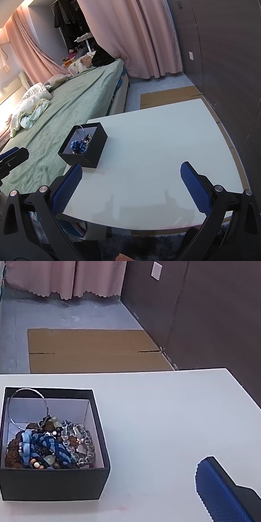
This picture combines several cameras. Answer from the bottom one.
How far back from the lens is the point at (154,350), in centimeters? Approx. 148.4 centimeters.
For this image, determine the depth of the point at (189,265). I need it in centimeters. Approx. 117.4 centimeters.
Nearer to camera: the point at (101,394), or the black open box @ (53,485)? The black open box @ (53,485).
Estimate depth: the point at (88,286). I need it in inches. Approx. 68.3 inches.
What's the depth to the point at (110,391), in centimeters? Approx. 43.3 centimeters.
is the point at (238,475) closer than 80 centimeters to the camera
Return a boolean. True
